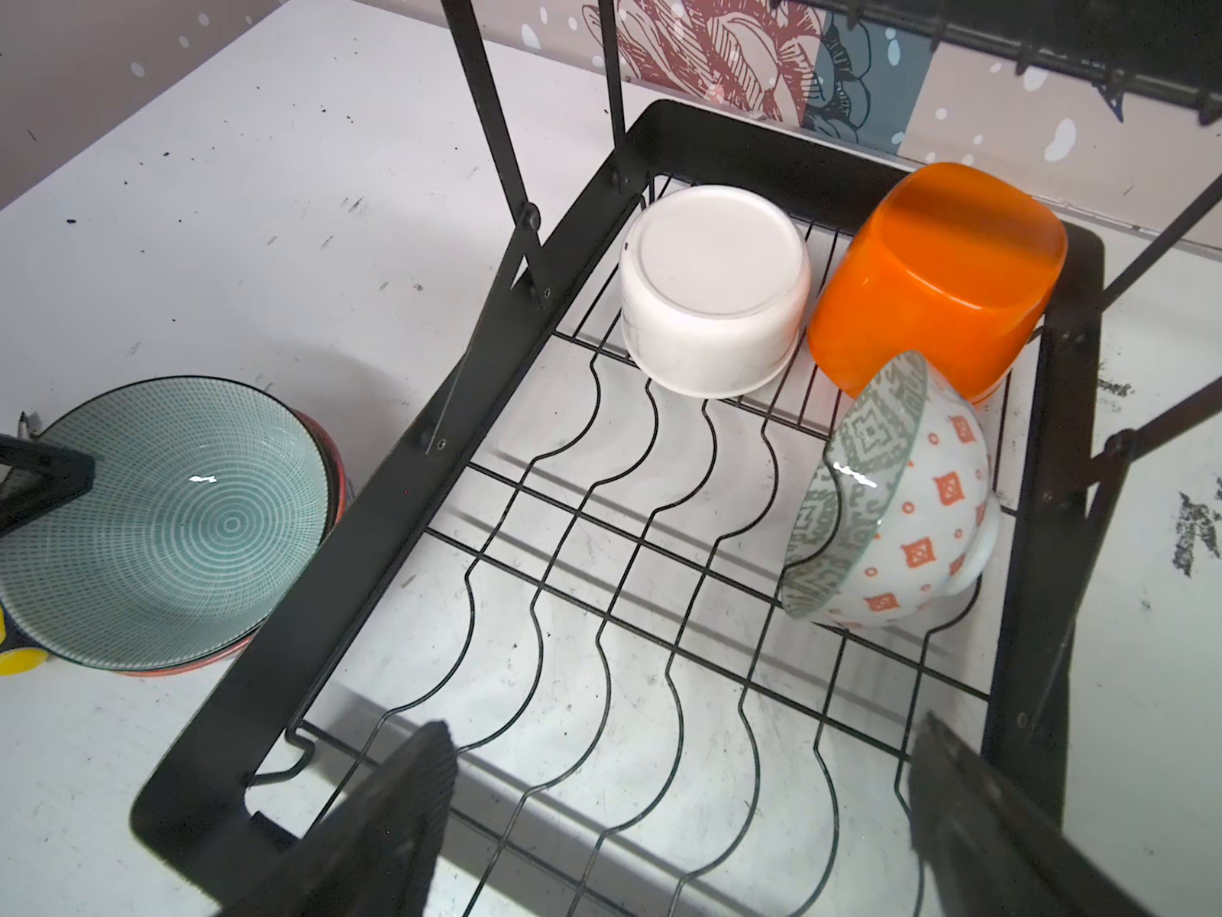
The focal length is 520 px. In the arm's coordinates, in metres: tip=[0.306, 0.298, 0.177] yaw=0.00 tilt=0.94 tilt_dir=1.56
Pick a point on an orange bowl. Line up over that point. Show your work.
Orange bowl: pixel (943, 278)
Where the gripper would land: (672, 740)
Error right in the picture ≈ 0.121 m
Error up in the picture ≈ 0.170 m
Picture right, in the arm's axes = (cos(yaw), sin(yaw)) = (cos(0.00), sin(0.00)) = (1.000, 0.000)
Picture up, in the arm's axes = (-sin(yaw), cos(yaw)) = (0.000, 1.000)
Move = error right × picture right + error up × picture up = 0.121 × (1.000, 0.000) + 0.170 × (0.000, 1.000) = (0.121, 0.170) m
Goal = tip + move = (0.306, 0.298) + (0.121, 0.170) = (0.427, 0.468) m
Distance to move = √(0.121² + 0.170²) = 0.209 m
Lined up before moving (within 0.02 m)? 0.209 ≥ 0.02, so no
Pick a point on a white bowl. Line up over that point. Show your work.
White bowl: pixel (714, 253)
Where the gripper would land: (672, 740)
Error right in the picture ≈ 0.021 m
Error up in the picture ≈ 0.210 m
Picture right, in the arm's axes = (cos(yaw), sin(yaw)) = (cos(0.00), sin(0.00)) = (1.000, 0.000)
Picture up, in the arm's axes = (-sin(yaw), cos(yaw)) = (0.000, 1.000)
Move = error right × picture right + error up × picture up = 0.021 × (1.000, 0.000) + 0.210 × (0.000, 1.000) = (0.021, 0.210) m
Goal = tip + move = (0.306, 0.298) + (0.021, 0.210) = (0.327, 0.508) m
Distance to move = √(0.021² + 0.210²) = 0.211 m
Lined up before moving (within 0.02 m)? 0.211 ≥ 0.02, so no
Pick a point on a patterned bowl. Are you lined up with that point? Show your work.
Patterned bowl: pixel (893, 539)
Where the gripper would land: (672, 740)
Error right in the picture ≈ 0.072 m
Error up in the picture ≈ 0.054 m
Picture right, in the arm's axes = (cos(yaw), sin(yaw)) = (cos(0.00), sin(0.00)) = (1.000, 0.000)
Picture up, in the arm's axes = (-sin(yaw), cos(yaw)) = (0.000, 1.000)
Move = error right × picture right + error up × picture up = 0.072 × (1.000, 0.000) + 0.054 × (0.000, 1.000) = (0.072, 0.054) m
Goal = tip + move = (0.306, 0.298) + (0.072, 0.054) = (0.378, 0.352) m
Distance to move = √(0.072² + 0.054²) = 0.090 m
Lined up (within 0.02 m)? 0.090 ≥ 0.02, so no
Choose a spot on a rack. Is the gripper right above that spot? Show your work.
Rack: pixel (195, 823)
Where the gripper would land: (672, 740)
Error right in the picture ≈ -0.172 m
Error up in the picture ≈ -0.023 m
Picture right, in the arm's axes = (cos(yaw), sin(yaw)) = (cos(0.00), sin(0.00)) = (1.000, 0.000)
Picture up, in the arm's axes = (-sin(yaw), cos(yaw)) = (0.000, 1.000)
Move = error right × picture right + error up × picture up = -0.172 × (1.000, 0.000) + (-0.023) × (0.000, 1.000) = (-0.172, -0.023) m
Goal = tip + move = (0.306, 0.298) + (-0.172, -0.023) = (0.134, 0.275) m
Distance to move = √((-0.172)² + (-0.023)²) = 0.174 m
Lined up (within 0.02 m)? 0.174 ≥ 0.02, so no
